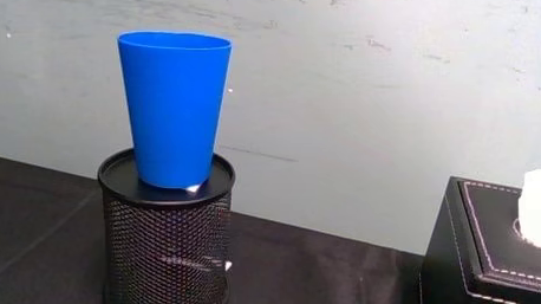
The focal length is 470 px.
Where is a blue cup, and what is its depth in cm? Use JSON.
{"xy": [173, 71], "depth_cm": 23.4}
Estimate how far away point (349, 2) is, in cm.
58.1
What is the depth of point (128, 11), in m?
0.689
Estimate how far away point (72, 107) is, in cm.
79.7
